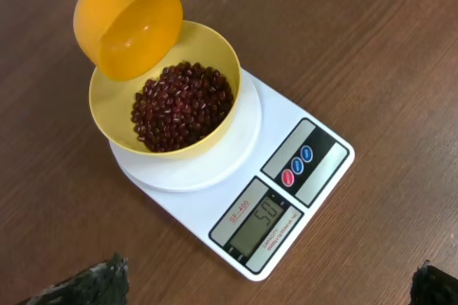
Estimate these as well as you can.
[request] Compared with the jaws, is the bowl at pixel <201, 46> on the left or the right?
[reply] left
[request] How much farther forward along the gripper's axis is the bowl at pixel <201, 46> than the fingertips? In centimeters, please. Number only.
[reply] 21.6
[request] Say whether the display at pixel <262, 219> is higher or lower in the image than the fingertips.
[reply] higher
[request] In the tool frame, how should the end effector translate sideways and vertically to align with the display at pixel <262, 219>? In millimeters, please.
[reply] left 11, down 85
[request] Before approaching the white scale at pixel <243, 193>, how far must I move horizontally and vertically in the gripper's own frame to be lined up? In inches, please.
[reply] left 1.1, down 2.6
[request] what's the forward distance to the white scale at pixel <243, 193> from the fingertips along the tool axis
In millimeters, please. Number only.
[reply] 167
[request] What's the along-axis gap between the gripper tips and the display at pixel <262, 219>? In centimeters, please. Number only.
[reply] 15.5
